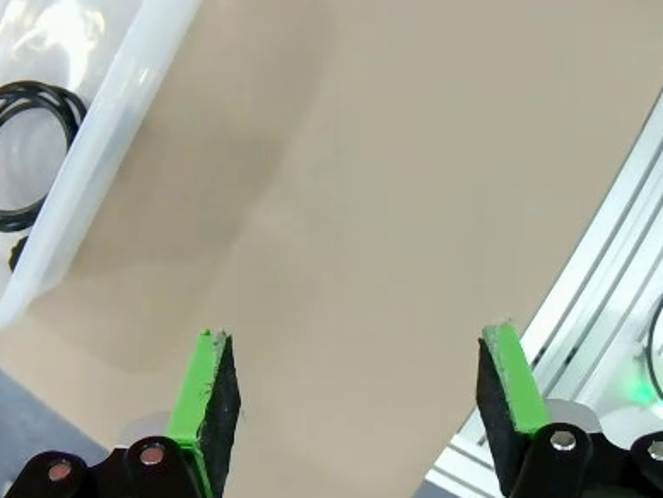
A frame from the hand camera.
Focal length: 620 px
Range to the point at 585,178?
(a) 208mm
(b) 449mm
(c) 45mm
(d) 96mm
b
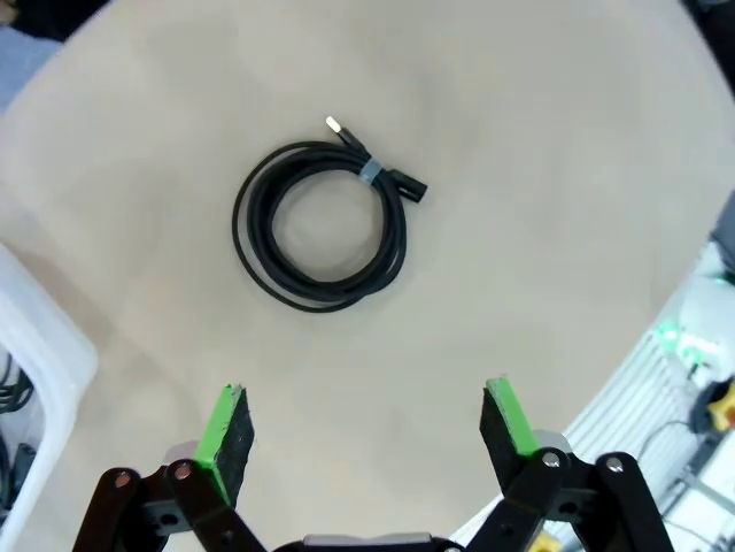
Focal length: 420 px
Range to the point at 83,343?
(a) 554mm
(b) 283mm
b
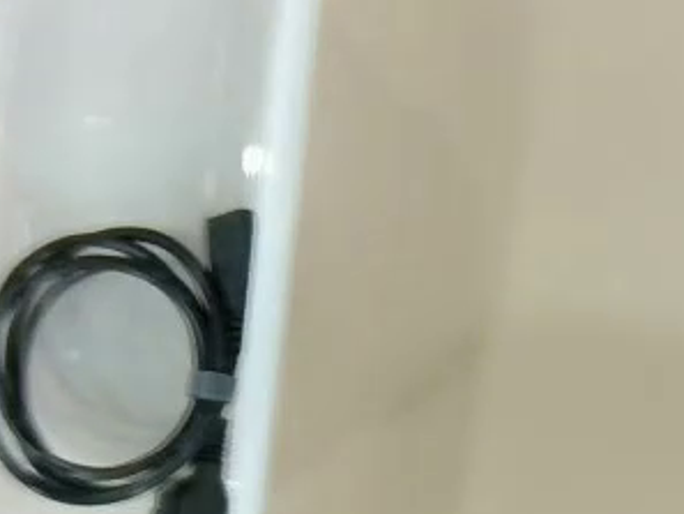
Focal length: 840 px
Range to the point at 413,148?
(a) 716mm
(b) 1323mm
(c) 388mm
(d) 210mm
c
